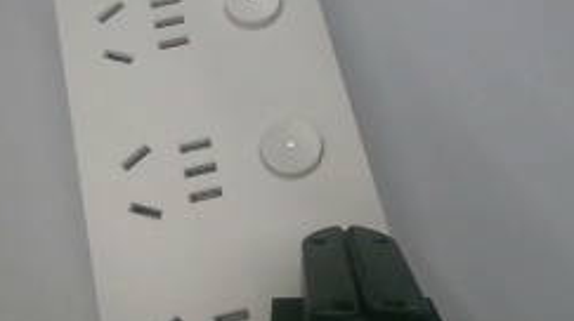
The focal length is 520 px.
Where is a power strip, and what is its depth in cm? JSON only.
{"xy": [220, 154], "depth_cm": 11.9}
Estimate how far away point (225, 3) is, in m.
0.13
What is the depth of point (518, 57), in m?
0.16
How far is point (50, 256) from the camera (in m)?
0.15
